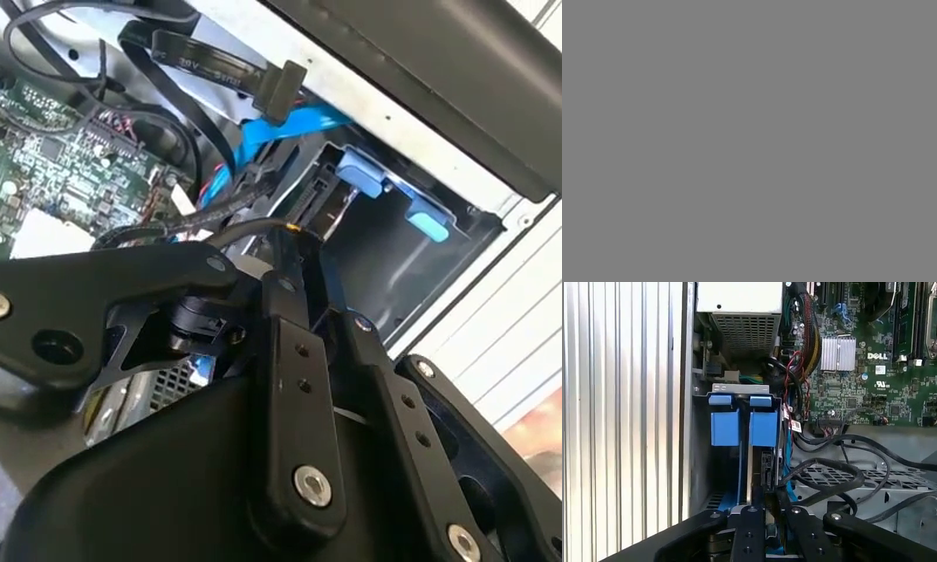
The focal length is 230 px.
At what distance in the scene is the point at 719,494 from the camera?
10.09 inches

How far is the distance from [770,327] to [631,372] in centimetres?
23.6

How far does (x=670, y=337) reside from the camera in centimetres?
33.3

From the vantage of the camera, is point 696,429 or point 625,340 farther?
point 625,340

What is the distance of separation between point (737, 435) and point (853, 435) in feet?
0.657

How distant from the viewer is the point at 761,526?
0.303ft

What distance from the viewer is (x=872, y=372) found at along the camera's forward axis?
0.306 m

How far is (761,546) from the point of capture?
0.078m

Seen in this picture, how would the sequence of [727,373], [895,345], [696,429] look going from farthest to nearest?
[895,345], [727,373], [696,429]

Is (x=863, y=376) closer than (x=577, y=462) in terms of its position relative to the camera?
Yes

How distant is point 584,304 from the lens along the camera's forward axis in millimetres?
328

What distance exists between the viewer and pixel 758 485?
0.184 metres

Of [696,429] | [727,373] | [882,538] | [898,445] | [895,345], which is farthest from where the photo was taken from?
[898,445]

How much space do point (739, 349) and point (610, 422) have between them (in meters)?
0.222

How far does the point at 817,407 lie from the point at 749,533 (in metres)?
0.249

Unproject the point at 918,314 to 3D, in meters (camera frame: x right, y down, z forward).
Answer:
(0.211, -0.139, 0.287)

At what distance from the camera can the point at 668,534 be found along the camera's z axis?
0.287 feet

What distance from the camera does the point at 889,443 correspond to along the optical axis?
0.322 meters

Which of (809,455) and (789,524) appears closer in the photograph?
(789,524)

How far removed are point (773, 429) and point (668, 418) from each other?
0.686 feet

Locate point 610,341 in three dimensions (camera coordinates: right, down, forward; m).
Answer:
(-0.201, -0.120, 0.330)

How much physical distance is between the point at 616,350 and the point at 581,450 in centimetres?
15.6

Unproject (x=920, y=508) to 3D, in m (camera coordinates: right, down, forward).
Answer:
(0.150, 0.074, 0.201)
